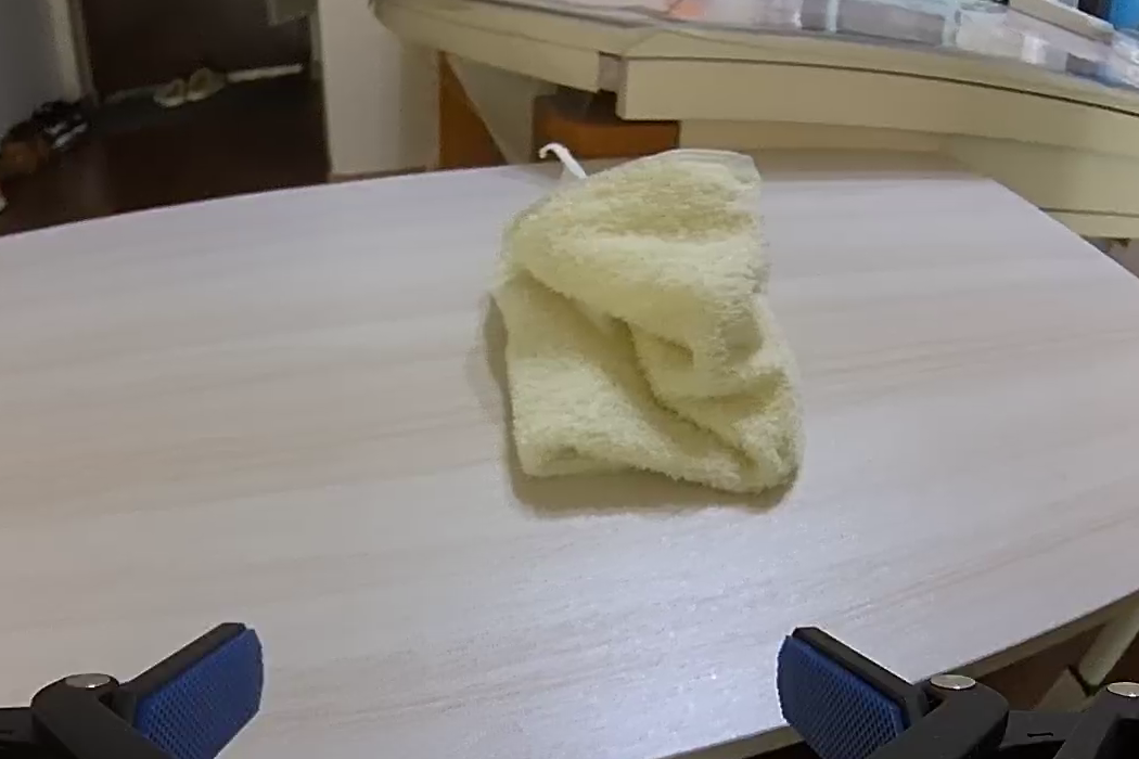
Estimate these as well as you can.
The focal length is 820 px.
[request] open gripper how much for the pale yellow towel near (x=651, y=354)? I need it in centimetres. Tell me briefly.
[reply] My estimate is 9.3 cm.
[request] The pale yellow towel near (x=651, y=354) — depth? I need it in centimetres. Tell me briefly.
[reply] It's roughly 25.7 cm from the lens.
